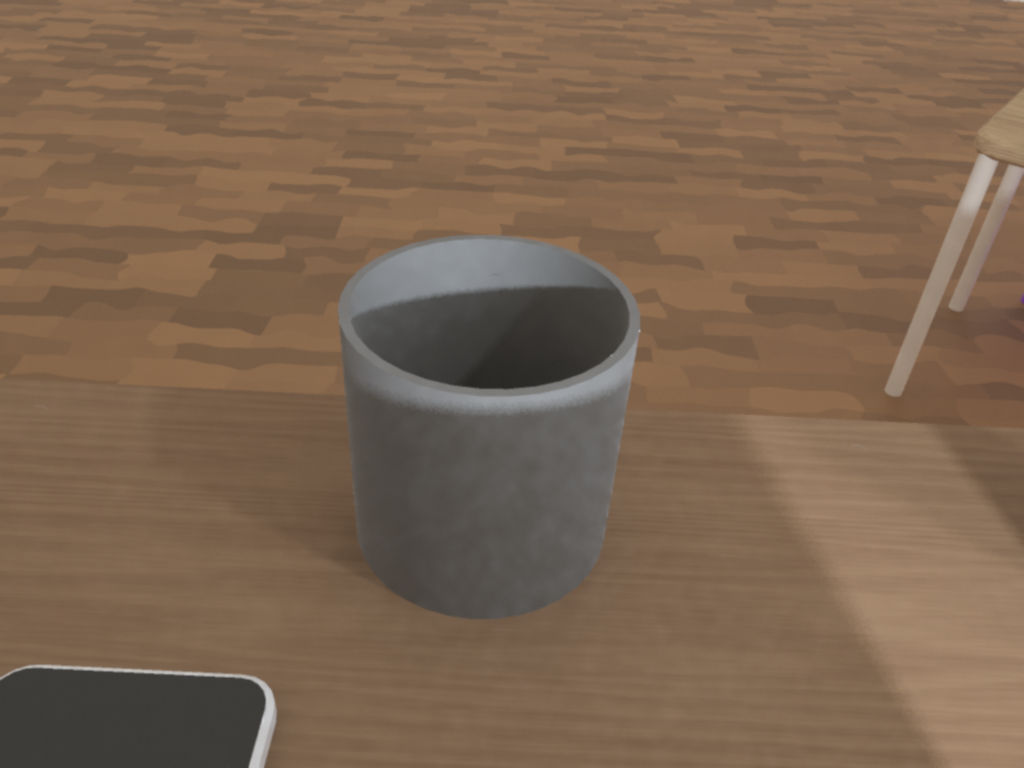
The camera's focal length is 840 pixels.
the point at 929,5 distance from viewpoint:
3.93 metres.
the mug seen at 484,459 camera distance:
0.22 metres.
range to the point at 520,415:
0.21 metres.
the point at 348,509 distance to camera:
0.30 metres.
